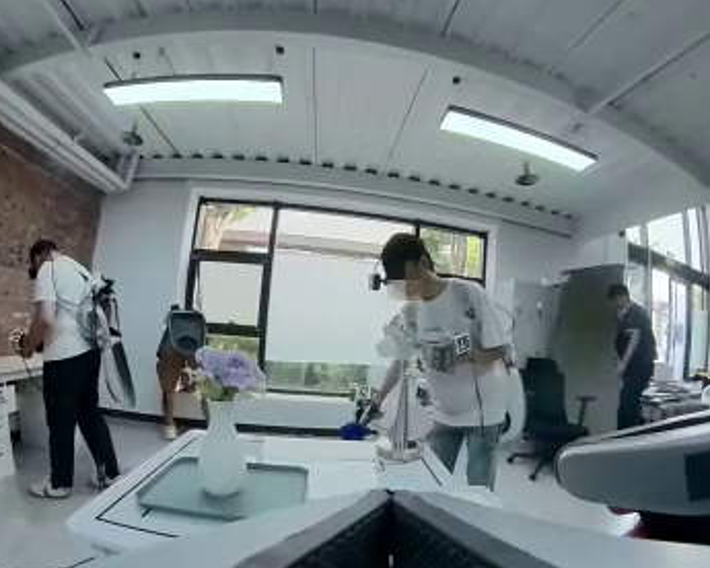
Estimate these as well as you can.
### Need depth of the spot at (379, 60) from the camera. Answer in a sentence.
Along the camera's viewing axis, the spot at (379, 60) is 1.84 m out.

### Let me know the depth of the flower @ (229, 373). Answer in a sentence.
The estimated depth of the flower @ (229, 373) from the camera is 0.55 m.

